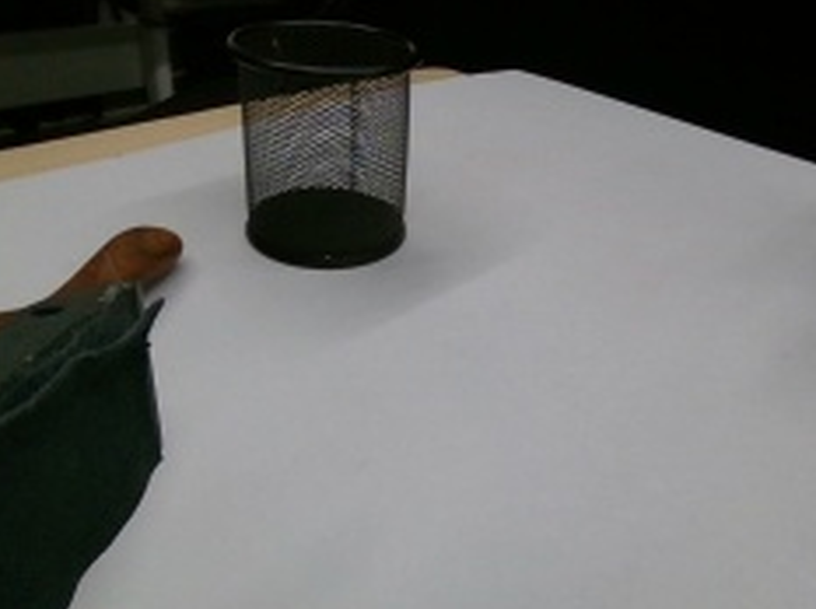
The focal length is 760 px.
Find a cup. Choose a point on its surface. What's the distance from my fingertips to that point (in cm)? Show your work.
Where the fingertips would meet: pixel (544, 321), depth ~ 11.2 cm
Cup: pixel (323, 71), depth ~ 32.0 cm
Forward = object depth - fingertip depth = 32.0 - 11.2 = 20.8 cm
Right of the fingertips ~ -7.4 cm
Down from the fingertips ~ -10.2 cm
Distance = sqrt(forward**2 + right**2 + down**2) = sqrt(20.8**2 + (-7.4)**2 + (-10.2)**2) = 24.3 cm
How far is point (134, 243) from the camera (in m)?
0.329
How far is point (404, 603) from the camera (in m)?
0.218
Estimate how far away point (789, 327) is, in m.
0.373
